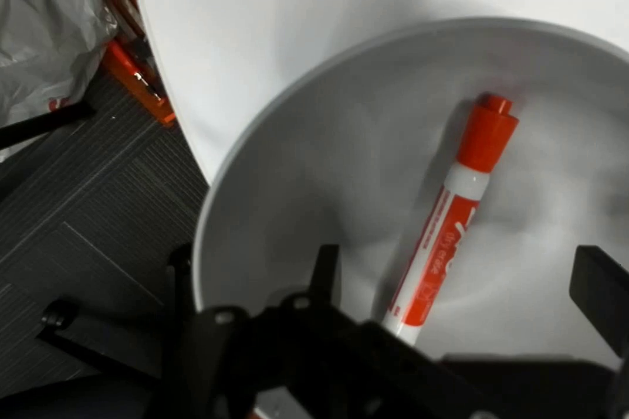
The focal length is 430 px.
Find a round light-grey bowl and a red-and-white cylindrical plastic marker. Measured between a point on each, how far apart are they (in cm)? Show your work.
Round light-grey bowl: pixel (359, 135), depth ≈ 17.0 cm
Red-and-white cylindrical plastic marker: pixel (444, 244), depth ≈ 17.9 cm
Difference in the image plane ≈ 5.6 cm
Depth difference = 17.9 - 17.0 = 0.9 cm
Straight-line distance = sqrt(difference in the image plane^2 + depth difference^2) = sqrt(5.6^2 + 0.9^2) = 5.7 cm
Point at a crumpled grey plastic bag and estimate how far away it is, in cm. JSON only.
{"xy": [44, 56], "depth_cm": 71.7}
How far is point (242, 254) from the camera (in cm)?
14.5
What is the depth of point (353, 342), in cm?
9.1
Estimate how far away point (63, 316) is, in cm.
105.2
